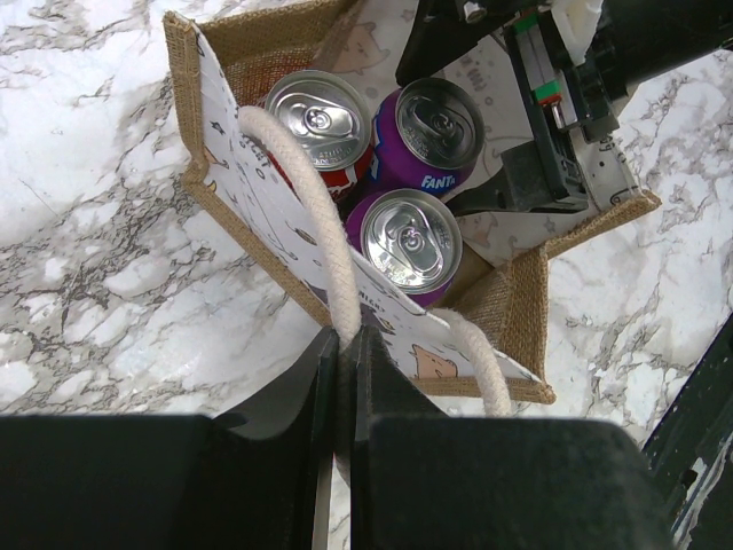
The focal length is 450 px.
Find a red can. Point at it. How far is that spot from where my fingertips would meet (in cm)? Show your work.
Where the fingertips would meet: pixel (348, 337), depth ≈ 14.9 cm
Red can: pixel (318, 105), depth ≈ 22.2 cm
Forward = object depth - fingertip depth = 22.2 - 14.9 = 7.3 cm
Right of the fingertips ≈ -1.8 cm
Down from the fingertips ≈ -10.5 cm
Distance = √(forward² + right² + down²) = √(7.3² + (-1.8)² + (-10.5)²) = 12.9 cm
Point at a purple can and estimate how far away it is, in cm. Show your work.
Location: (403, 229)
Edge pixels: (366, 198), (454, 274)
Size in pixels = √((454 - 366)² + (274 - 198)²) = 116 px
Physical size ≈ 5.9 cm
Depth = focal length · physical size / size in pixels = 450 · 5.9 / 116 = 22.9 cm
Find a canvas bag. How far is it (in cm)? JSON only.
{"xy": [243, 56], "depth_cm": 19.8}
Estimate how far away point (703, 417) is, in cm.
41.3
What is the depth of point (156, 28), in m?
0.32
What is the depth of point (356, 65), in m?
0.30
